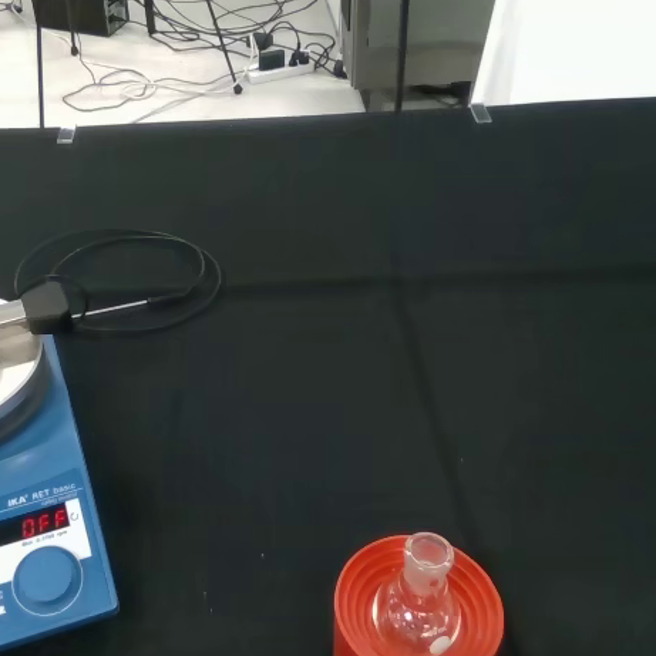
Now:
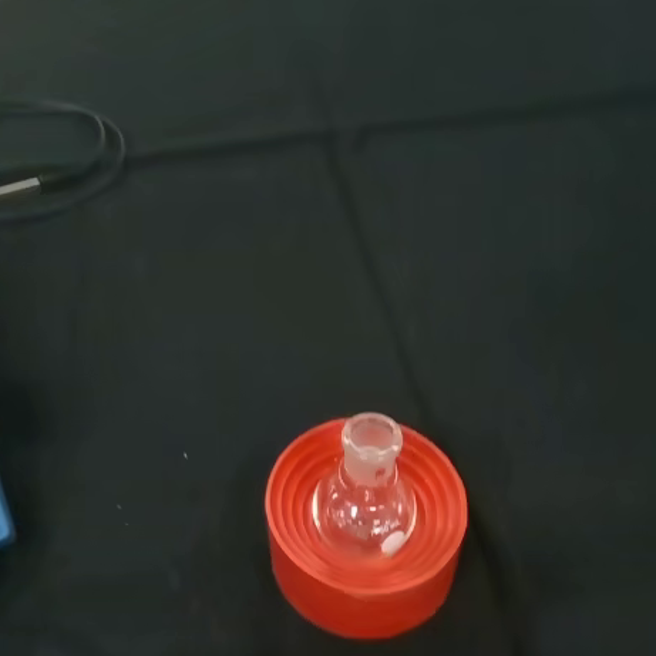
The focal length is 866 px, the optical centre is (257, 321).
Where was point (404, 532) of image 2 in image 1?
[449, 638]
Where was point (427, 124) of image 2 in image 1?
[484, 279]
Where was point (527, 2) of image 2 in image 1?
[577, 176]
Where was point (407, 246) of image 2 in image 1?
[461, 387]
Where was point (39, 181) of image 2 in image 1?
[147, 302]
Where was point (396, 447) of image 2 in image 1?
[448, 563]
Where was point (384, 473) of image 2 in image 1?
[437, 584]
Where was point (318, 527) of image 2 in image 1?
[376, 626]
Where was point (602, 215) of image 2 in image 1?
[635, 375]
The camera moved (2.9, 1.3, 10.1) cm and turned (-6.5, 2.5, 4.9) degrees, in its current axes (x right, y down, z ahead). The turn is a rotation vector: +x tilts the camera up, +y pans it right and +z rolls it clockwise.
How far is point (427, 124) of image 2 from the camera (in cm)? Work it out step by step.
Same point in image 1: (484, 279)
Lens distortion: small
Without the rotation = (484, 279) rotated by (6.5, -2.5, -4.9) degrees = (438, 163)
Shift in y = 163 - 124 = 39 px
Pixels from centre = 163 - 321 = -158 px
Depth = (focal length × move down - pixels from centre × move ahead) / shift = (866 × 1.3 - (-158) × 10.1) / 39 = (1125.8 - (-1595.8)) / 39 = 2721.6 / 39 = 69.8 cm
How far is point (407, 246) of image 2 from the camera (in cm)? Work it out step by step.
Same point in image 1: (461, 387)
Lens distortion: small
Without the rotation = (461, 387) rotated by (6.5, -2.5, -4.9) degrees = (422, 273)
Shift in y = 273 - 246 = 27 px
Pixels from centre = 273 - 321 = -48 px
Depth = (focal length × move down - pixels from centre × move ahead) / shift = (866 × 1.3 - (-48) × 10.1) / 27 = (1125.8 - (-484.8)) / 27 = 1610.6 / 27 = 59.7 cm
